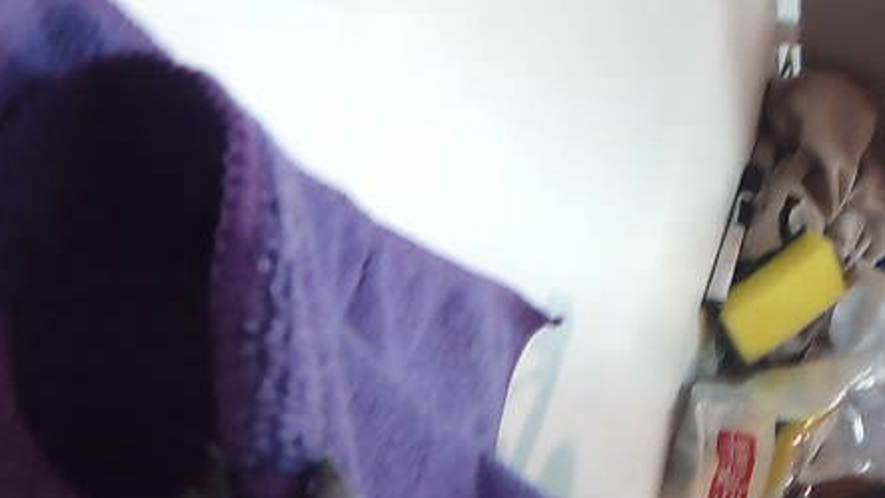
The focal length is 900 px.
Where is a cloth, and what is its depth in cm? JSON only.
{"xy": [44, 285], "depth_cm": 13.9}
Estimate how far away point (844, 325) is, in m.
0.810
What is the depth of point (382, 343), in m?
0.240
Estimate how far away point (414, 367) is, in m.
0.259
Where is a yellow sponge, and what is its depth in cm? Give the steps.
Location: (798, 285)
Endpoints: (731, 338), (835, 255)
Size in the image = √((835 − 731)² + (338 − 255)²) = 133 px
True size ≈ 11.0 cm
Distance = focal length × true size / size in the image = 900 × 11.0 / 133 = 74.4 cm
